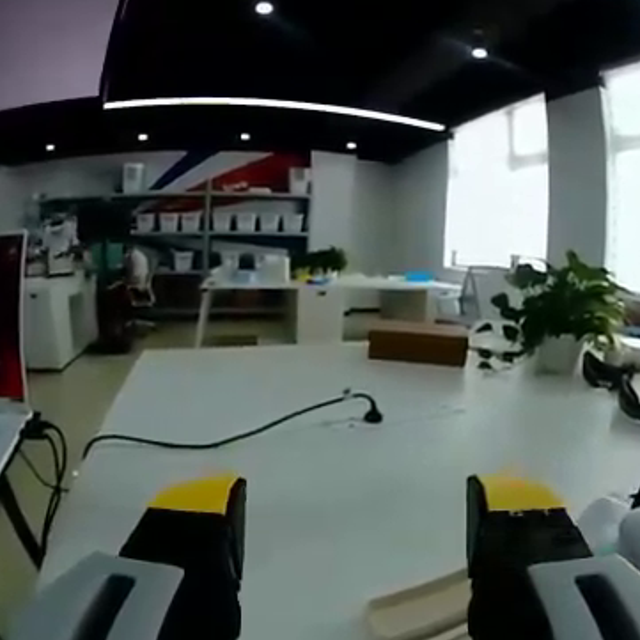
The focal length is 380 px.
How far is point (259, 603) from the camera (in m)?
0.272
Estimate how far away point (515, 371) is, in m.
1.080
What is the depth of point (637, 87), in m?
2.386
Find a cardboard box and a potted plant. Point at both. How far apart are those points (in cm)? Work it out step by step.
Cardboard box: pixel (392, 339), depth ≈ 116.5 cm
Potted plant: pixel (569, 307), depth ≈ 103.2 cm
Difference across the image ≈ 54.8 cm
Depth difference = 116.5 − 103.2 = 13.3 cm
Straight-line distance = √(difference across the image² + depth difference²) = √(54.8² + 13.3²) = 56.4 cm
